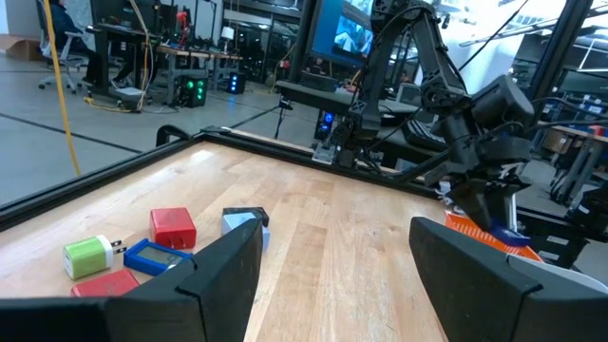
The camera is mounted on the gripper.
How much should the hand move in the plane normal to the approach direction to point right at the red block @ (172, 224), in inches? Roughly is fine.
left: 7 inches and down: 5 inches

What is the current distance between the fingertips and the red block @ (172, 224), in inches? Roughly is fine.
12 inches

